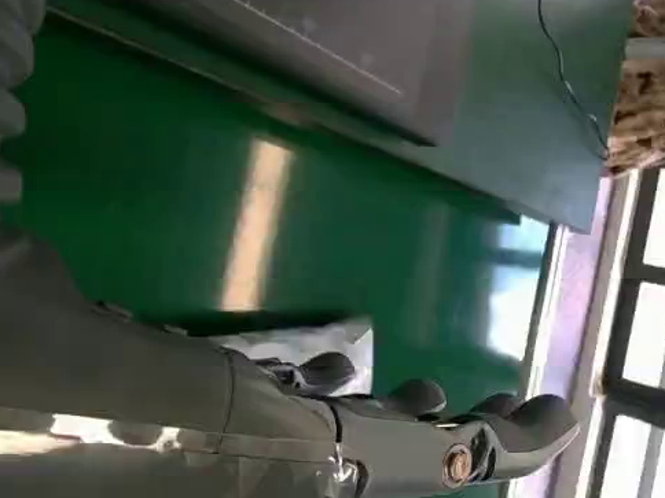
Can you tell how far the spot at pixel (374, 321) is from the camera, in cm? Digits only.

57.5

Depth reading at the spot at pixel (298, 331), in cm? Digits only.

49.2

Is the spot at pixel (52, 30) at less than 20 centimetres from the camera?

no

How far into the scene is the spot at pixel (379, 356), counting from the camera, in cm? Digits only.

58.8

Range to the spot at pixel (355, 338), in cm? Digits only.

53.6

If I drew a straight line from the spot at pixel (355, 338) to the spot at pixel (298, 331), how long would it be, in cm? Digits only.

6.6

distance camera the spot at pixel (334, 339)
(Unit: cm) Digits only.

51.6

